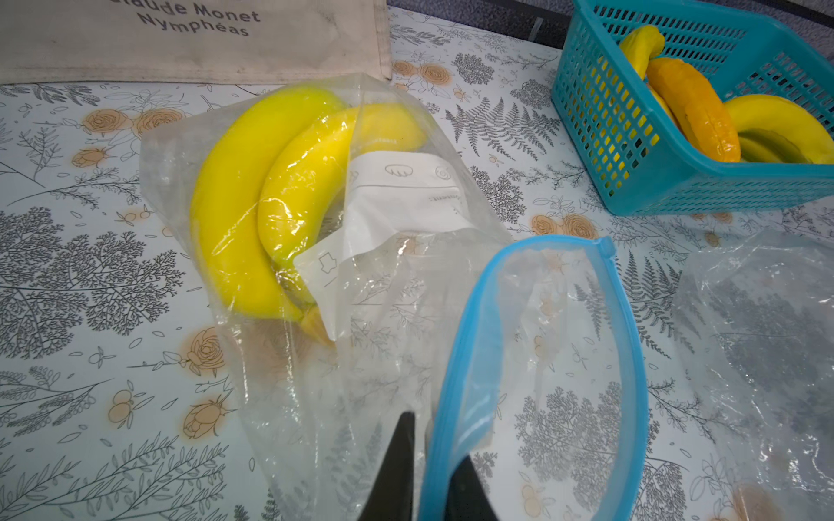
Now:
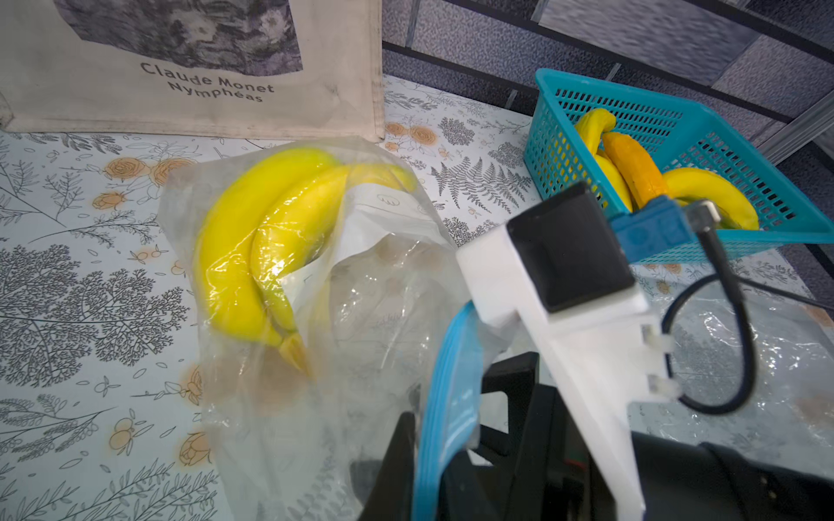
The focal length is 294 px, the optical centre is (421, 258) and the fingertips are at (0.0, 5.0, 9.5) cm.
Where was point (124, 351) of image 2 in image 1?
[117, 320]
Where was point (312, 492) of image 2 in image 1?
[328, 465]
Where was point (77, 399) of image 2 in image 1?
[71, 371]
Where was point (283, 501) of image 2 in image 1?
[297, 474]
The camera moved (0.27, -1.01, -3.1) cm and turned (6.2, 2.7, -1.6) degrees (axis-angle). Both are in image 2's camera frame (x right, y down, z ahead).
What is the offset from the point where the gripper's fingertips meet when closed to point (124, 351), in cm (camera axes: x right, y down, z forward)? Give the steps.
Match in image 1: (117, 320)
Lens distortion: small
Without the rotation = (117, 320) rotated by (-6.2, -2.7, 1.6) degrees = (75, 349)
Disparity in x = 75 - 124 = -49 px
Pixels from centre = 75 - 421 = -346 px
Depth = (focal length * move right - pixels from centre * move ahead) / disparity = (294 * 0.27 - (-346) * (-3.1)) / (-49) = (79.38 - 1072.6) / (-49) = -993.22 / (-49) = 20.3 cm
Right of the camera ~ -20.6 cm
Down from the camera ~ 6.0 cm
Offset = (right, down, depth) - fingertips = (-20.6, 6.0, 20.3) - (0.0, 5.0, 9.5) = (-20.6, 1.0, 10.8) cm
Would the fingertips close on that exact spot? no
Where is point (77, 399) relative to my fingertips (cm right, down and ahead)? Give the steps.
Match in image 1: (71, 371)
Lens distortion: small
Without the rotation = (71, 371) rotated by (-6.2, -2.7, 1.6) degrees = (12, 406)
Disparity in x = 12 - 77 = -65 px
Pixels from centre = 12 - 421 = -409 px
Depth = (focal length * move right - pixels from centre * move ahead) / disparity = (294 * 0.27 - (-409) * (-3.1)) / (-65) = (79.38 - 1267.9) / (-65) = -1188.52 / (-65) = 18.3 cm
Right of the camera ~ -21.5 cm
Down from the camera ~ 8.3 cm
Offset = (right, down, depth) - fingertips = (-21.5, 8.3, 18.3) - (0.0, 5.0, 9.5) = (-21.5, 3.3, 8.8) cm
Would the fingertips close on that exact spot? no
